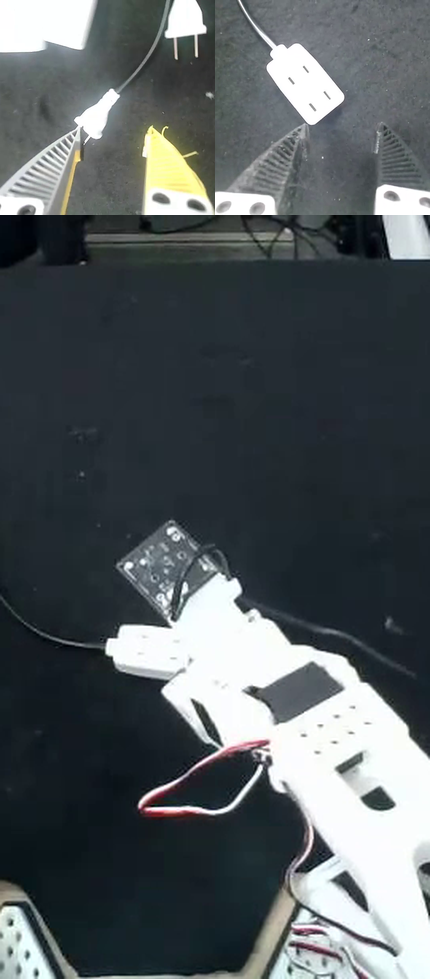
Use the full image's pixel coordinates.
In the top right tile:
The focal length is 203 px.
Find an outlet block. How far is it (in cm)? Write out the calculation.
Pixel: (305, 89)
Edge pixels: (276, 47), (329, 112)
Apparent size = sqrt((329 - 276)**2 + (112 - 47)**2) = 84 px
Actual size ~ 5.6 cm
Depth = focal length * actual size / apparent size = 203 * 5.6 / 84 = 13.5 cm
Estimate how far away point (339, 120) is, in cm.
15.0
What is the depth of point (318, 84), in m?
0.130
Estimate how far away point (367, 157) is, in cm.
15.2
